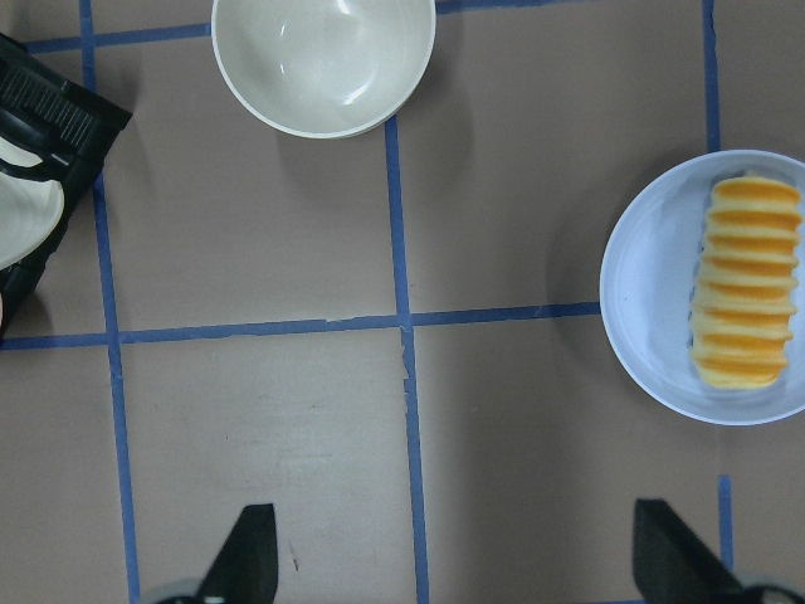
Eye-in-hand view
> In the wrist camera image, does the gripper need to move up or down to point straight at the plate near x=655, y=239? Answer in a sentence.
To point right at the plate near x=655, y=239, the image-frame shift for the gripper is up.
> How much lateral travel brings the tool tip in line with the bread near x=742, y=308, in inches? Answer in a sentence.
The sideways correction needed to align the end effector with the bread near x=742, y=308 is 8.6 inches right.
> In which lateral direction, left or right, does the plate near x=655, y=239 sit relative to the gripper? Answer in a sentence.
Measured against the claw, the plate near x=655, y=239 lies right.
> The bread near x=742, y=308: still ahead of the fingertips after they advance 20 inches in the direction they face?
No
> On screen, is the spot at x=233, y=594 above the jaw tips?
No.
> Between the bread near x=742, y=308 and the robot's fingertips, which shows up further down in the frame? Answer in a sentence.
The robot's fingertips are further down in the frame.
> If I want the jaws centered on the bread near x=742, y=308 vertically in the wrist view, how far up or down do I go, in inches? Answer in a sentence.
To line the gripper up with the bread near x=742, y=308 in its own frame, it must move 1.1 inches up.
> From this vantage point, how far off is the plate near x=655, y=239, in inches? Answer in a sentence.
Judging by eye, the plate near x=655, y=239 is 17.6 inches from the camera.
